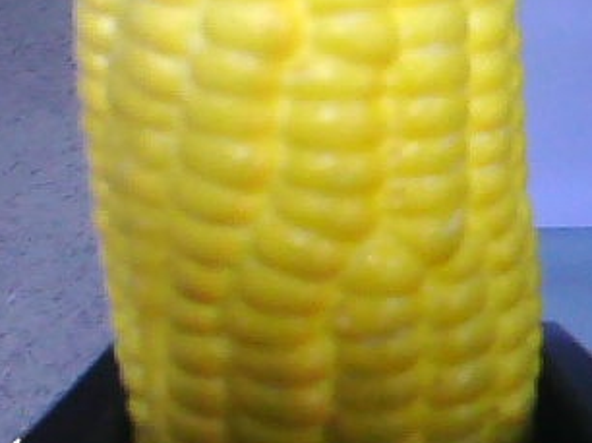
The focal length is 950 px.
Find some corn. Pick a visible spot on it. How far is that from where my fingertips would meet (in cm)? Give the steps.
Where the fingertips would meet: pixel (338, 400), depth ≈ 12.0 cm
Corn: pixel (298, 37), depth ≈ 8.0 cm
Forward = object depth − fingertip depth = 8.0 − 12.0 = -4.0 cm
Right of the fingertips ≈ -0.3 cm
Down from the fingertips ≈ -4.1 cm
Total distance = √(forward² + right² + down²) = √((-4.0)² + (-0.3)² + (-4.1)²) = 5.7 cm
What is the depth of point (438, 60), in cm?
8.4
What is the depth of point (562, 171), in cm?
111.8
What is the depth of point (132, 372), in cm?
9.5
